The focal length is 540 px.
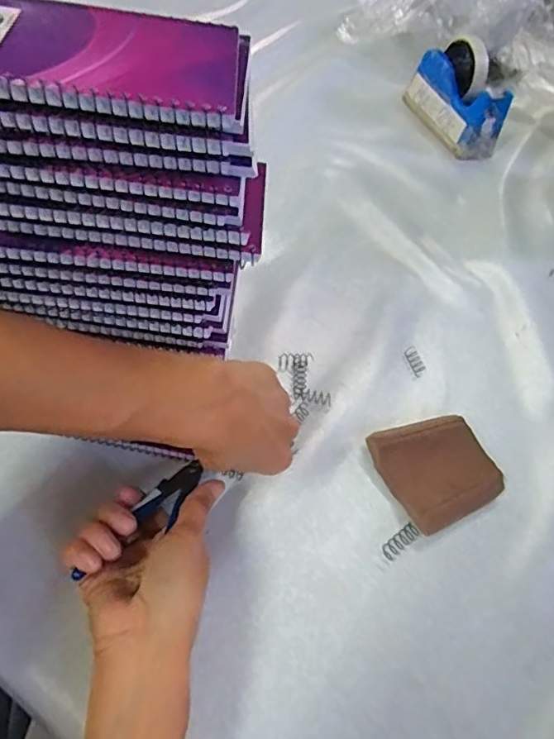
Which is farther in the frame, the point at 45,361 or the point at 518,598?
the point at 518,598

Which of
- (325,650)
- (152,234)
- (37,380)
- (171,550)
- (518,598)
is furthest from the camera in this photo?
(518,598)

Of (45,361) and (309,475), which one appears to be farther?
(309,475)

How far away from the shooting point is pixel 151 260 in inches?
10.54

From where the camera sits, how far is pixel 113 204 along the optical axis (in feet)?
0.799

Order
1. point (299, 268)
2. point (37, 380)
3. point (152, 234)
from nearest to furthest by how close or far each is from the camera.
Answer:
point (37, 380)
point (152, 234)
point (299, 268)

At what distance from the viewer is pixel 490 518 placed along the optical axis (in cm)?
43.2

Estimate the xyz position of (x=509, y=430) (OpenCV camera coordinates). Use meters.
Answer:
(0.211, 0.055, 0.486)

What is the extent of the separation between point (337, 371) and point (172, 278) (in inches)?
10.20

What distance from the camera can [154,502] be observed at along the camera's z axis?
1.215 feet

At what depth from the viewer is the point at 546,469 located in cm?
46.4

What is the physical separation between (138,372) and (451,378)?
348 mm

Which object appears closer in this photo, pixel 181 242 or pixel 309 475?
pixel 181 242

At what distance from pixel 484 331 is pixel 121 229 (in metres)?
0.423

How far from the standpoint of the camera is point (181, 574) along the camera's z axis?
0.306 m

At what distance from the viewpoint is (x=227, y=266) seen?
27.2 centimetres

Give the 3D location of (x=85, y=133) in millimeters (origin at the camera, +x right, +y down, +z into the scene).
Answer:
(-78, -96, 218)

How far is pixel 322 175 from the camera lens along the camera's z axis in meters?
0.674

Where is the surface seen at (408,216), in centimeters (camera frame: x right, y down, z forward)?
(16.4, -18.9, 66.4)

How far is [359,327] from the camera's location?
1.785 feet

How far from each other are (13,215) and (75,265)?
1.37 inches

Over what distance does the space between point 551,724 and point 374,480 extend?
0.195 meters

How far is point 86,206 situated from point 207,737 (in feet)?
1.012
